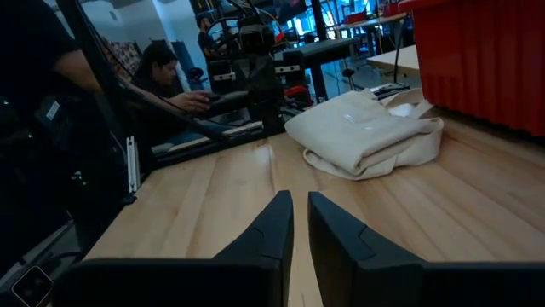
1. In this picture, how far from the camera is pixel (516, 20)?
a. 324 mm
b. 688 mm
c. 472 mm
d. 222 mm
a.
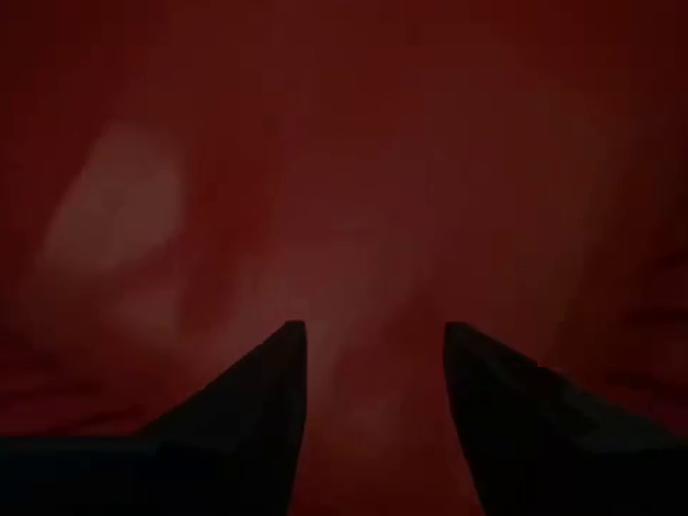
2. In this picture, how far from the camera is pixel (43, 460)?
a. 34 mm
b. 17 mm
a.
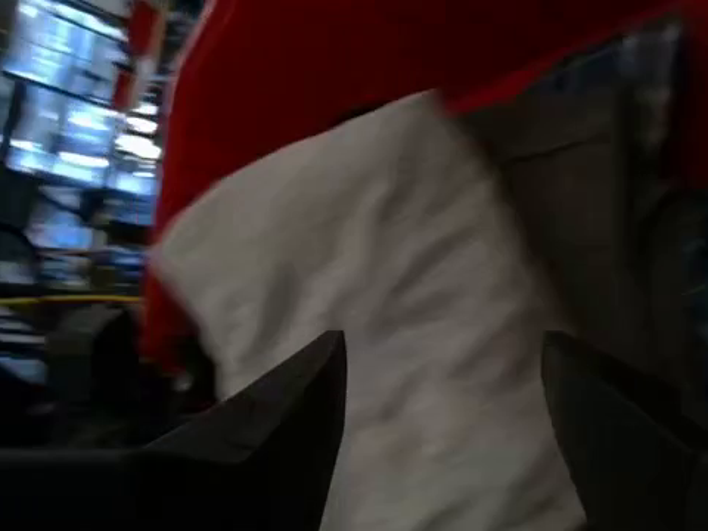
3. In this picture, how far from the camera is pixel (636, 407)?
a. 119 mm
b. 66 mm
b.
